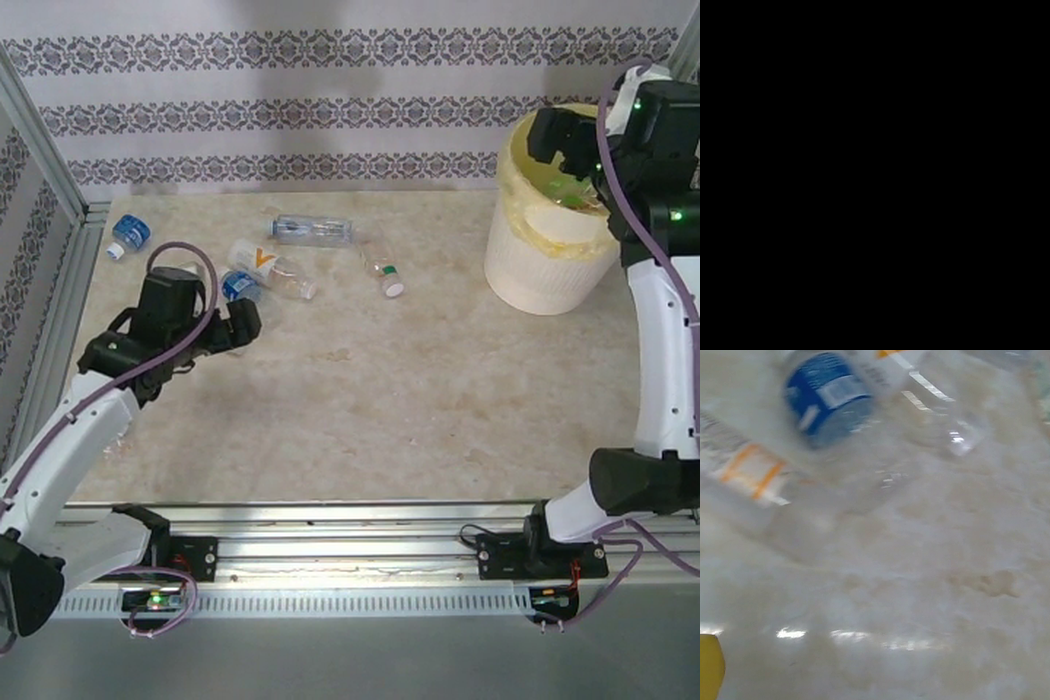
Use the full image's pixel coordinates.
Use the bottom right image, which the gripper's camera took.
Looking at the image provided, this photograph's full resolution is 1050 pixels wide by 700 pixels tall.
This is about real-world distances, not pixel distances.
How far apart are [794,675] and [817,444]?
18.6cm

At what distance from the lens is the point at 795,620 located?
27.9 centimetres

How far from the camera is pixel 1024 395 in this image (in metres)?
0.415

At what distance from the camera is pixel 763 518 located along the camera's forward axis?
0.819 ft

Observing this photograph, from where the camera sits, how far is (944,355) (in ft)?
1.288

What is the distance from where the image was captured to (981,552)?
1.125 feet

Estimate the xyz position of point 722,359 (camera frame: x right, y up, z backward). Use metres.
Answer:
(-0.134, 0.146, -0.315)

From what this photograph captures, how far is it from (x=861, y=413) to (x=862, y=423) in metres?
0.020

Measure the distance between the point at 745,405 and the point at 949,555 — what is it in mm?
228

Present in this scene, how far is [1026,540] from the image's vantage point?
36.3 cm

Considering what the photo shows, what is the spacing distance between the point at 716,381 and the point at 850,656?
10.17 inches

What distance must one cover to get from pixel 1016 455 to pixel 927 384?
0.147 m

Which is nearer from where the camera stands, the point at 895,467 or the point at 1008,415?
the point at 895,467

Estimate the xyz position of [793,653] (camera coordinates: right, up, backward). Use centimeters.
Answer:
(-6.2, -9.9, -27.2)

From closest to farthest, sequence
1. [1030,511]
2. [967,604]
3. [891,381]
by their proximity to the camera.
[891,381]
[967,604]
[1030,511]

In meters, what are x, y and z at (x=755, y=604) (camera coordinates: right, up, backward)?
(-0.091, -0.061, -0.274)

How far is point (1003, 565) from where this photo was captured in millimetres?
346

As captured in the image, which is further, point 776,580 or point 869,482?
point 869,482

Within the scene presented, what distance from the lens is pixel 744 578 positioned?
0.276 meters

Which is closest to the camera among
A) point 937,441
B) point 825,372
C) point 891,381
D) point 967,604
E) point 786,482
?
point 786,482

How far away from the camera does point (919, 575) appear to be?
12.53 inches

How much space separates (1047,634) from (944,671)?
12.1cm

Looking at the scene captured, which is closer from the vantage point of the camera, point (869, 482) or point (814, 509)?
point (814, 509)
